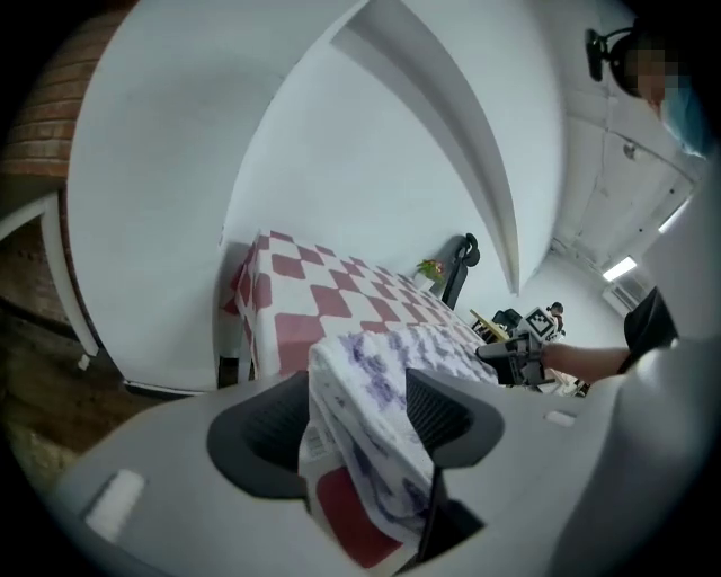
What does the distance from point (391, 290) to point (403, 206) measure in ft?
1.226

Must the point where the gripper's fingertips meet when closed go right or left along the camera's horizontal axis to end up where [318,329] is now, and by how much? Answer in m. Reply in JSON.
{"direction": "left", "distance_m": 0.063}

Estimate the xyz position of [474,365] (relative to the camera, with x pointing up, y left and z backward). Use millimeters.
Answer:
(-157, -230, -284)

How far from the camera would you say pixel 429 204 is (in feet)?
2.311

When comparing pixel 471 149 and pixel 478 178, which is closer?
pixel 471 149

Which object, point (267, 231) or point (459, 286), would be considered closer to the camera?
point (267, 231)

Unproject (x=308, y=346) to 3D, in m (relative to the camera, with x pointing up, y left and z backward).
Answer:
(-0.070, 0.060, -0.189)

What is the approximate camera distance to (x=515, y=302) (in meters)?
3.267

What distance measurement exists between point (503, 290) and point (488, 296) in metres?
0.766

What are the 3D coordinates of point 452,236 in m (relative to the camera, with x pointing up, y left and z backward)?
(0.304, -0.552, -0.917)

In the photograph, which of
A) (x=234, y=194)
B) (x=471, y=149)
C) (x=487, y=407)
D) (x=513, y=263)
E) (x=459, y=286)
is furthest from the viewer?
(x=513, y=263)

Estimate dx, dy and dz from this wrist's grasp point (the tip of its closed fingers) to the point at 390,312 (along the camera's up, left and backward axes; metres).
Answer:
(-0.005, -0.063, -0.271)

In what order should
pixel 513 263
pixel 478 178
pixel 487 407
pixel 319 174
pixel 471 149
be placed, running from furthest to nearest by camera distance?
pixel 513 263
pixel 478 178
pixel 471 149
pixel 319 174
pixel 487 407

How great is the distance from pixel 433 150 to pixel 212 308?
913 millimetres

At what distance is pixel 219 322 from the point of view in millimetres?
536

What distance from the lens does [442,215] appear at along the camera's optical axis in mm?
781

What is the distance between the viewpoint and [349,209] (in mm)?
557

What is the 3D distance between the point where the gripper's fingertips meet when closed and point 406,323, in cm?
28.5

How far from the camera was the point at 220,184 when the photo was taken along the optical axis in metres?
0.222

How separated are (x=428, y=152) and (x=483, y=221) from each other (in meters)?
0.755

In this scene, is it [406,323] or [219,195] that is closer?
[219,195]

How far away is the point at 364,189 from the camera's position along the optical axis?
1.762ft

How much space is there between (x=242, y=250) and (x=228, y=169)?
0.296 meters

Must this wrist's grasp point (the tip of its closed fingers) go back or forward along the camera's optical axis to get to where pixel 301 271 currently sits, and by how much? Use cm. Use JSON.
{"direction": "forward", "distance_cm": 22.0}

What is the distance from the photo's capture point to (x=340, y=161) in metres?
0.449

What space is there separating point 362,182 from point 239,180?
0.372 meters

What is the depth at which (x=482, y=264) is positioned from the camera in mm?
1375
